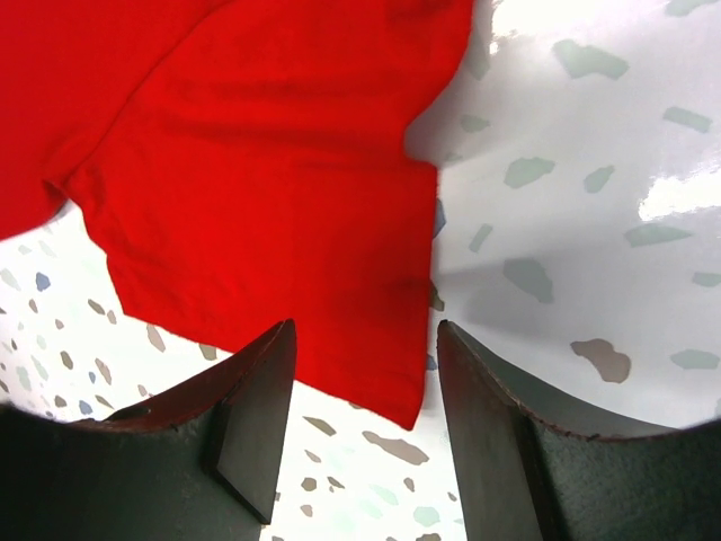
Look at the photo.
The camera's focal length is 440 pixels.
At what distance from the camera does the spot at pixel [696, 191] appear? 112 mm
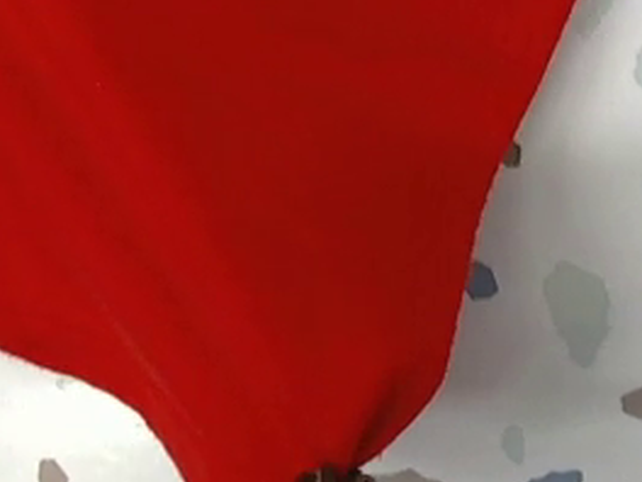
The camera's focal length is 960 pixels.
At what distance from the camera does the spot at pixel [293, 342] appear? 205 mm
